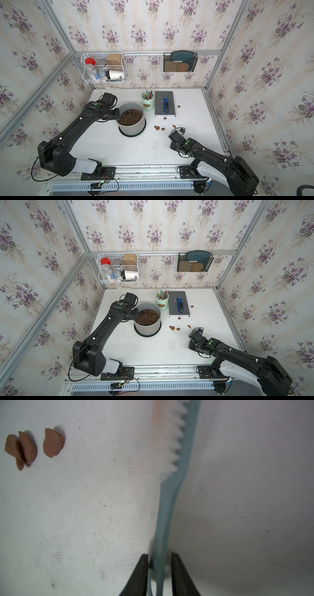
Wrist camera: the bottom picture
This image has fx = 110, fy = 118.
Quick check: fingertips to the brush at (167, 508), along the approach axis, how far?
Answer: 14 mm
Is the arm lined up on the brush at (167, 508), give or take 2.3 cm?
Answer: nope
